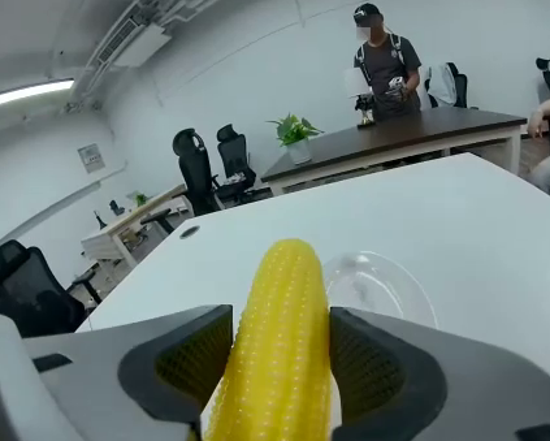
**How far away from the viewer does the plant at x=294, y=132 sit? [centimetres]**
79.2 centimetres

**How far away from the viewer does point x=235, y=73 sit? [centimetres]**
243.9 centimetres

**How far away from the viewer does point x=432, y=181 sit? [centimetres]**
33.9 centimetres

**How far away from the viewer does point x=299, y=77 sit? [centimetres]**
225.5 centimetres

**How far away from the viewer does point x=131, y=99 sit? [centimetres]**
312.2 centimetres

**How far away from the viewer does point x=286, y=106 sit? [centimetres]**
250.6 centimetres

